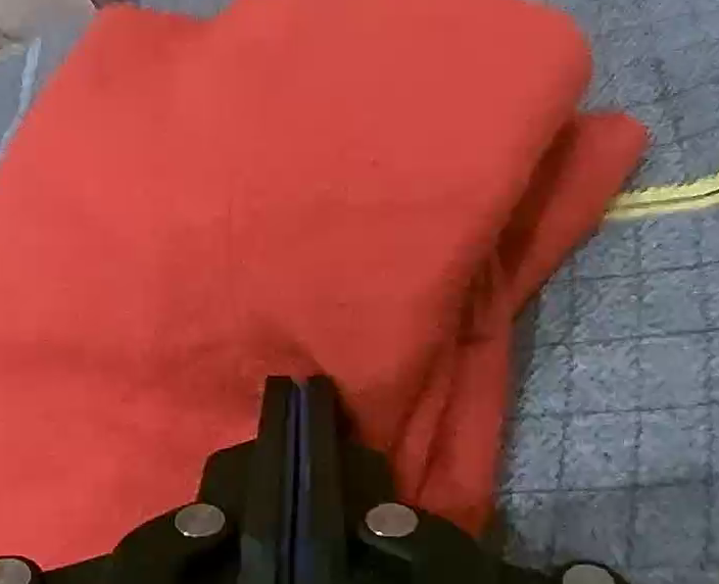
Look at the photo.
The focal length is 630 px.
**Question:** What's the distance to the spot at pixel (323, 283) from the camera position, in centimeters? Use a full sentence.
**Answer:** The distance from the camera to the spot at pixel (323, 283) comes out to 13.0 centimetres.

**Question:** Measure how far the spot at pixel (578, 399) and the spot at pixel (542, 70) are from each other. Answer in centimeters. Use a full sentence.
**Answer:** Measured point to point, the spot at pixel (578, 399) and the spot at pixel (542, 70) are 7.3 centimetres apart.

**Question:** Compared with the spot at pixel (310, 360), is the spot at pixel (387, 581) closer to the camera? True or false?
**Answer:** true

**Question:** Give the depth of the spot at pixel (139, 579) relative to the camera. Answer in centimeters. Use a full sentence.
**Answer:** The picture puts the spot at pixel (139, 579) at a depth of 6.7 centimetres.

